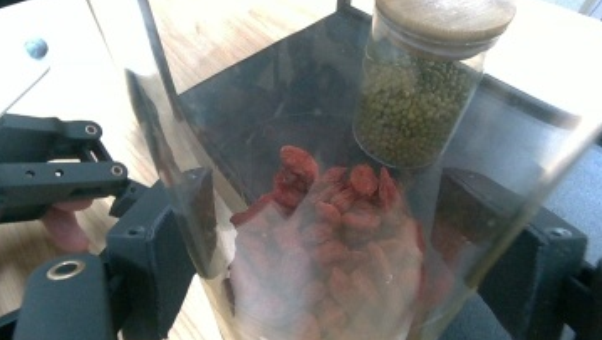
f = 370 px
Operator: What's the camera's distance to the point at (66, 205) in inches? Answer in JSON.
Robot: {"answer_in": 6.3}
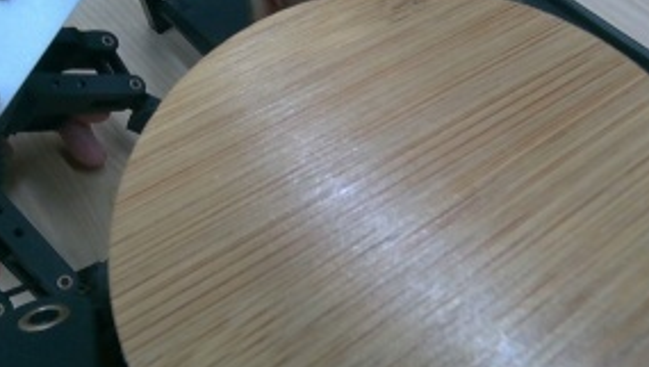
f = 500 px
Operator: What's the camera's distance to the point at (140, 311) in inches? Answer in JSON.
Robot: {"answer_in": 2.4}
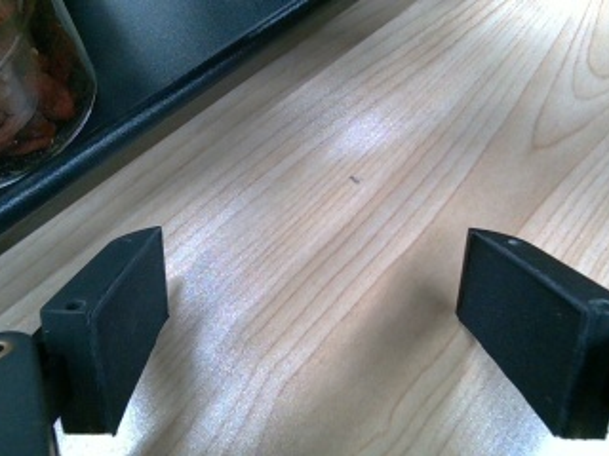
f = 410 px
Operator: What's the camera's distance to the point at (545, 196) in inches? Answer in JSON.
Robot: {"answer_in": 4.9}
